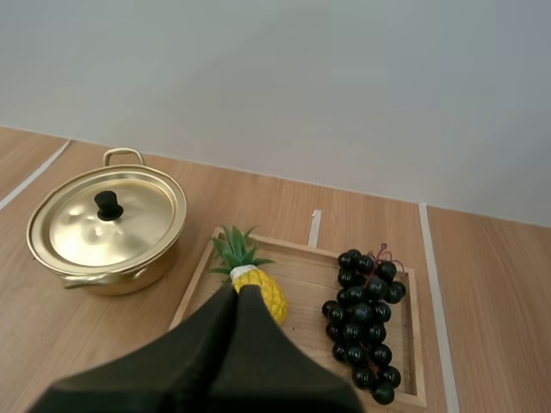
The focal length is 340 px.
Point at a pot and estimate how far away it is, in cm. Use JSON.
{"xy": [108, 227], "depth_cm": 36.2}
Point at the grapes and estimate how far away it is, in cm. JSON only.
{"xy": [366, 323], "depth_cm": 33.0}
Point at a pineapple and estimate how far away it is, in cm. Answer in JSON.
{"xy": [251, 277], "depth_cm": 34.6}
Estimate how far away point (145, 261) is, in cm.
34.0
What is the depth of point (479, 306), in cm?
41.1
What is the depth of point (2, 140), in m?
0.571
